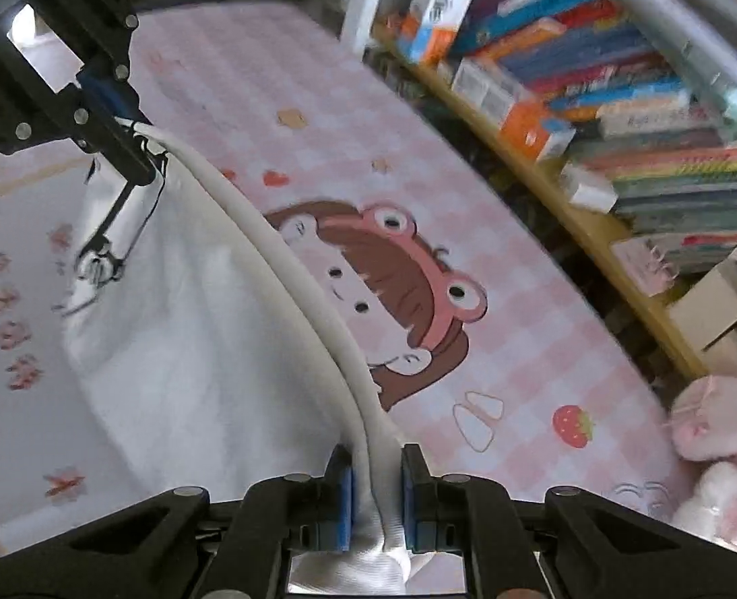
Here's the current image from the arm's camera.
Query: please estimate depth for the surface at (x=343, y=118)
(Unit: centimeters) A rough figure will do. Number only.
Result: 54
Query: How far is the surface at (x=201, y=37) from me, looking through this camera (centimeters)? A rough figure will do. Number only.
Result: 59
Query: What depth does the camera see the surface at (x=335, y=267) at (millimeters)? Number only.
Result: 405
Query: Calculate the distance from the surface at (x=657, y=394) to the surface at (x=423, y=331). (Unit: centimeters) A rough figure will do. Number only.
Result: 24
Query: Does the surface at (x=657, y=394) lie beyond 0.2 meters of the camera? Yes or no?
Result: yes
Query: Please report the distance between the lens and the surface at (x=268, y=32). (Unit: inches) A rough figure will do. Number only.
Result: 25
